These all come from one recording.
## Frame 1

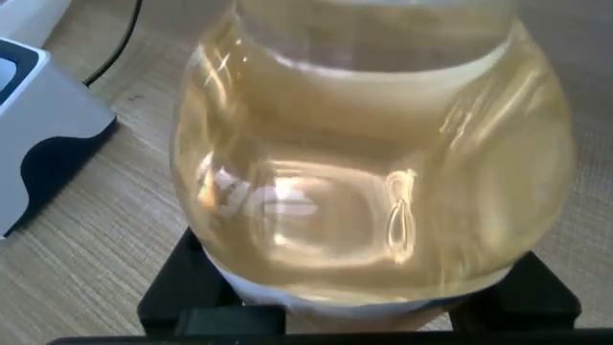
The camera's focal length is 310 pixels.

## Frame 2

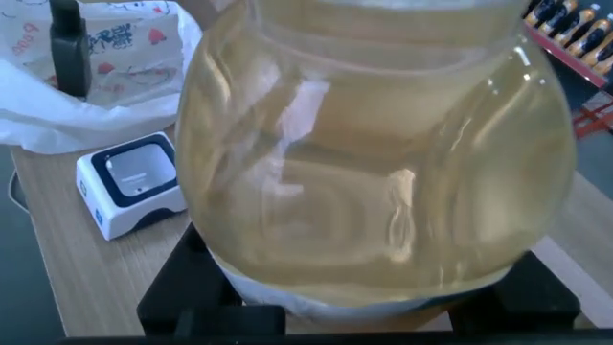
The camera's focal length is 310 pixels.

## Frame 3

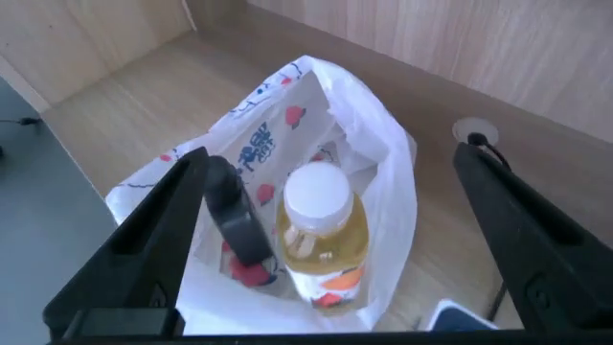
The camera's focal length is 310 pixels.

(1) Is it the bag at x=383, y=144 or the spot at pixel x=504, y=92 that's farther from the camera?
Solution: the spot at pixel x=504, y=92
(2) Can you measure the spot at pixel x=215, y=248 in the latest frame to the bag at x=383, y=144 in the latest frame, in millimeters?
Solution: approx. 225 mm
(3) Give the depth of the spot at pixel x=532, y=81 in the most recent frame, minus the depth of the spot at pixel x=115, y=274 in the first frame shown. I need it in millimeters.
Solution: 220 mm
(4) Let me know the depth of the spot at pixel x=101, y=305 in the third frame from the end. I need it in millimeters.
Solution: approx. 177 mm
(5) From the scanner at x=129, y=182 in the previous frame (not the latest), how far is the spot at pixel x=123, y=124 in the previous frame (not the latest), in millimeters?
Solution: approx. 111 mm
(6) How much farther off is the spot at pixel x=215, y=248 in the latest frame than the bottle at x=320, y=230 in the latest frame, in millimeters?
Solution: approx. 163 mm
